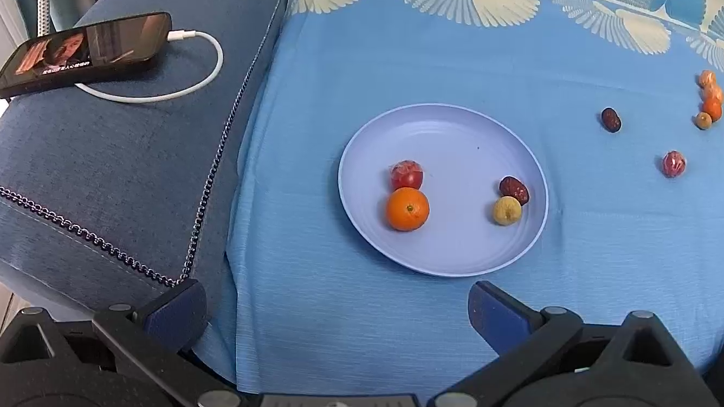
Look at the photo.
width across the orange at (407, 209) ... 3.8 centimetres
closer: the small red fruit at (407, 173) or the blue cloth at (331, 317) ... the blue cloth
